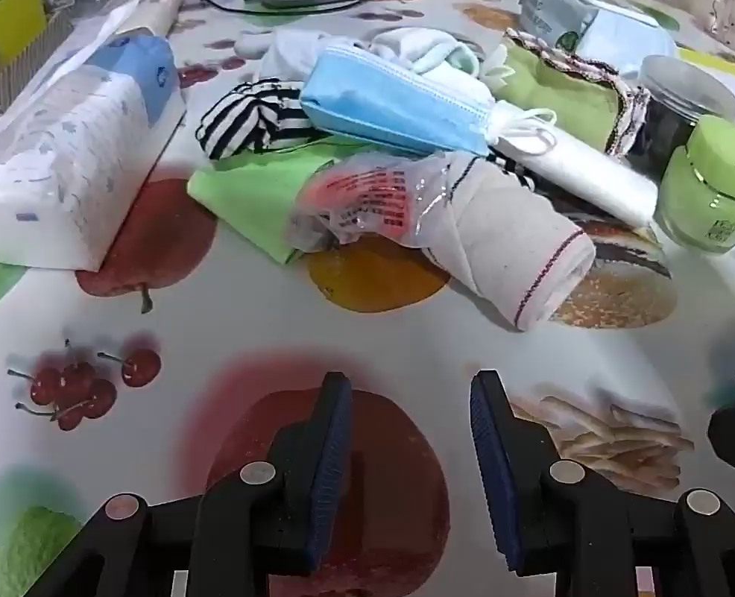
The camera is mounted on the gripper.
Ranking the point at (x=284, y=402) and the point at (x=329, y=292) by depth, the farther comes out as the point at (x=329, y=292).
The real-world distance between the point at (x=300, y=143) and the point at (x=329, y=292) is approximately 8.2 centimeters.
The distance from the camera to the point at (x=403, y=375) is 16.9 centimeters.
